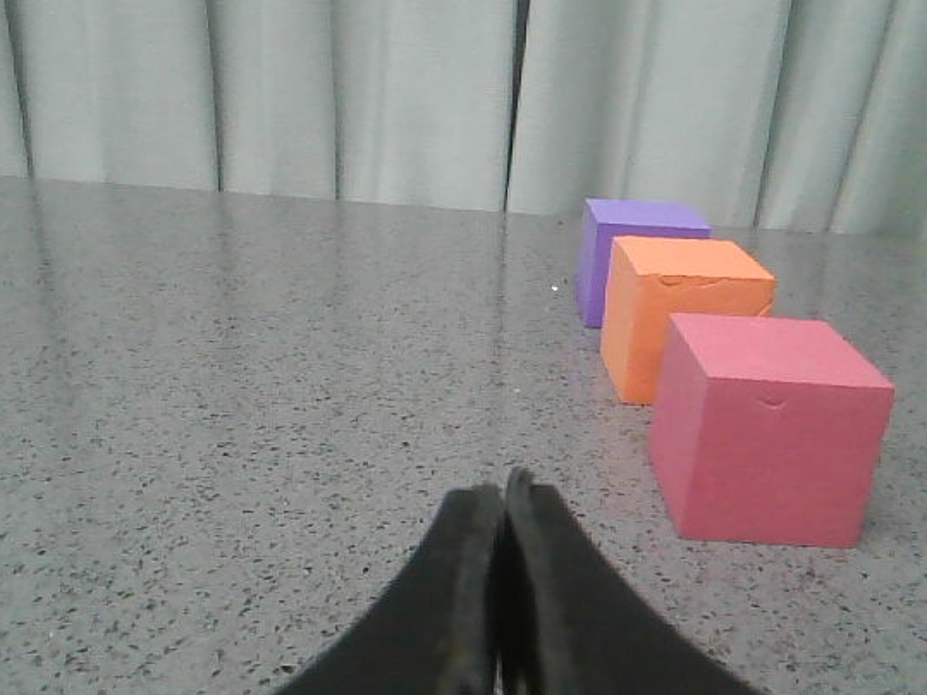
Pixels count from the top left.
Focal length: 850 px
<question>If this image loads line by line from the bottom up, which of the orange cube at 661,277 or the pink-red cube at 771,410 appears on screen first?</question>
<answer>the pink-red cube</answer>
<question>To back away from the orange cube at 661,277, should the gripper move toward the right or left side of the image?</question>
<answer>left</answer>
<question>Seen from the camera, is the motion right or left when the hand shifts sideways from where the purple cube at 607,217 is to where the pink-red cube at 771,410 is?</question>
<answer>right</answer>
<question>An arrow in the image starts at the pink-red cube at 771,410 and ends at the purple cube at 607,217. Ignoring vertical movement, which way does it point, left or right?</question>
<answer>left</answer>
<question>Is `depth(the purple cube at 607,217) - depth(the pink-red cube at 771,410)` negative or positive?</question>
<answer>positive</answer>
